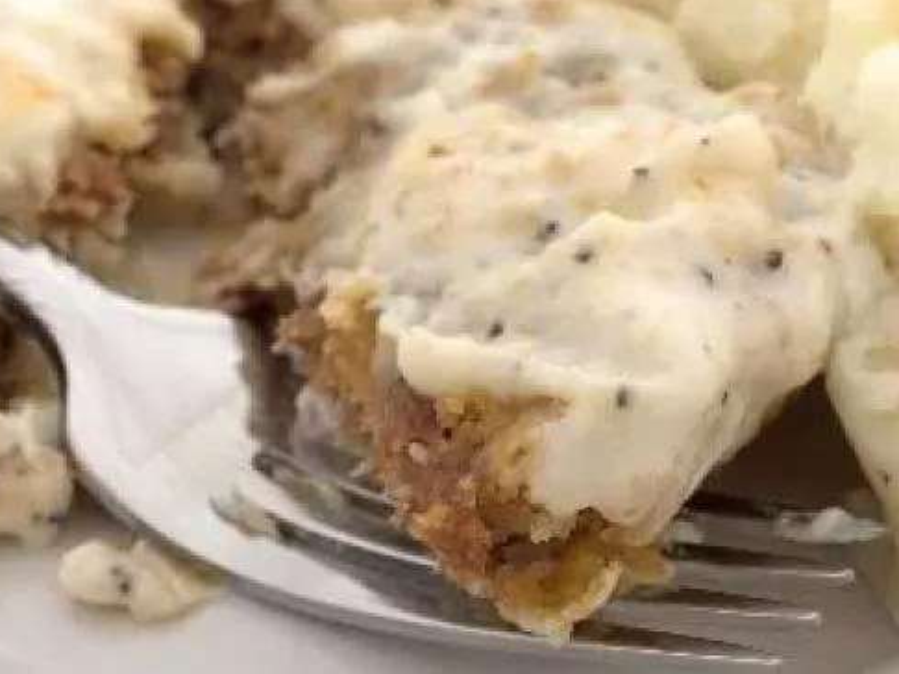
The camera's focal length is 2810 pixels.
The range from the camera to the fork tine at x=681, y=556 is 21.2 centimeters.
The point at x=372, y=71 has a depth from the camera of 24.4 centimeters.
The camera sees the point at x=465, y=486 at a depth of 20.3 centimeters.
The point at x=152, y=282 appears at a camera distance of 24.9 centimeters.
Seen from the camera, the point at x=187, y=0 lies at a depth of 26.2 centimeters.
